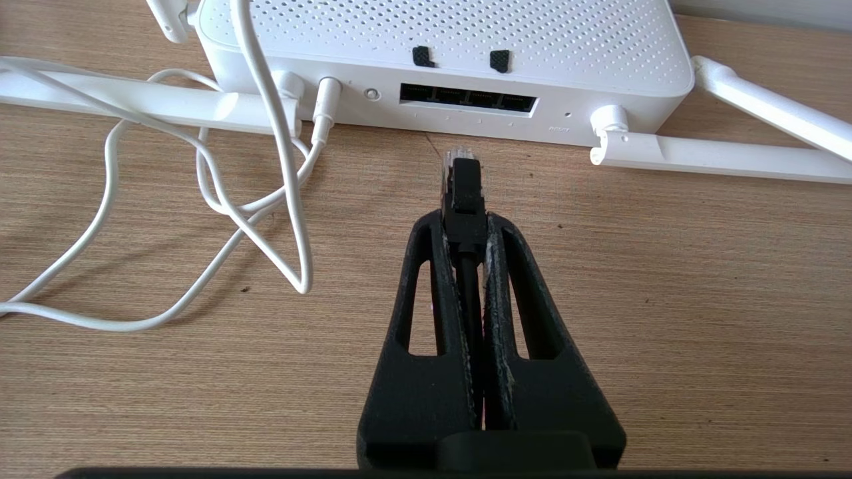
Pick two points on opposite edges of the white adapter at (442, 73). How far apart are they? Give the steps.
True size ≈ 15.8 cm
Opposite edges: (292, 73), (693, 73)
Size in pixels = 693 - 292 = 401 px
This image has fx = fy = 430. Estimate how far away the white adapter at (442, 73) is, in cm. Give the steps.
Distance = focal length * true size / size in pixels = 430 * 15.8 / 401 = 16.9 cm
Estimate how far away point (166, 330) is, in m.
0.14
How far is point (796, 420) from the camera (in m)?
0.14
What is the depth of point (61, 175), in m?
0.16
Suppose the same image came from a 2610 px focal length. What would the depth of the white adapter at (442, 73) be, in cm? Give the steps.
Distance = focal length * true size / size in pixels = 2610 * 15.8 / 401 = 102.8 cm
